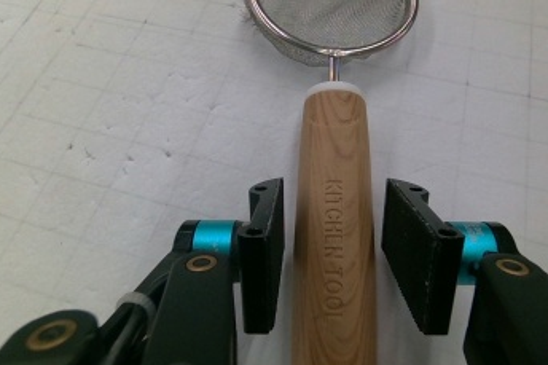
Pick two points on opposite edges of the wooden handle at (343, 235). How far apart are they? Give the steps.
Real span ≈ 2.0 cm
Edge pixels: (295, 235), (371, 235)
Apparent span = 371 − 295 = 76 px
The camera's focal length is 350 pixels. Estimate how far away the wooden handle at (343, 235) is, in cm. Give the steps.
Distance = focal length × real span / apparent span = 350 × 2.0 / 76 = 9.2 cm
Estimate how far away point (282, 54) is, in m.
0.148
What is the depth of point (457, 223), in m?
0.082
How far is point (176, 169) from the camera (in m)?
0.128
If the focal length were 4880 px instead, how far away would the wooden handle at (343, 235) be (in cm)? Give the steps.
Distance = focal length × real span / apparent span = 4880 × 2.0 / 76 = 128.4 cm
